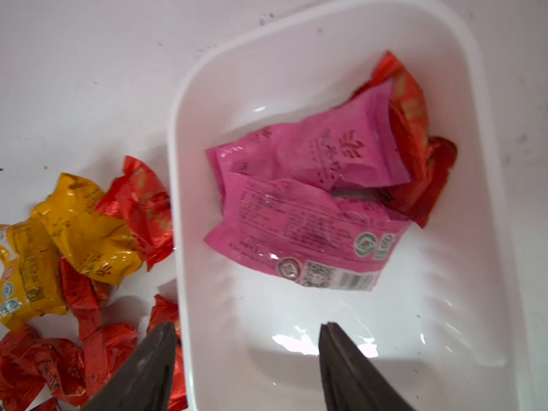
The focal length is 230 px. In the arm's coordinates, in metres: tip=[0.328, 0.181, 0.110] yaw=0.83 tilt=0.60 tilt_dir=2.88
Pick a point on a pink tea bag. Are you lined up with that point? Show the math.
Pink tea bag: at (320, 240)
Spot straight below the gripper: (290, 279)
Gap right in the image ≈ 0.026 m
Gap up in the image ≈ 0.034 m
Image right, in the arm's axes = (cos(yaw), sin(yaw)) = (cos(0.83), sin(0.83)) = (0.675, 0.738)
Image up, in the arm's axes = (-sin(yaw), cos(yaw)) = (-0.738, 0.675)
Move = gap right · image right + gap up · image up = 0.026 · (0.675, 0.738) + 0.034 · (-0.738, 0.675) = (-0.008, 0.042) m
New position = tip + move = (0.328, 0.181) + (-0.008, 0.042) = (0.320, 0.223) m
Distance to move = √((-0.008)² + 0.042²) = 0.043 m
Lined up (within 0.02 m)? 0.043 ≥ 0.02, so no
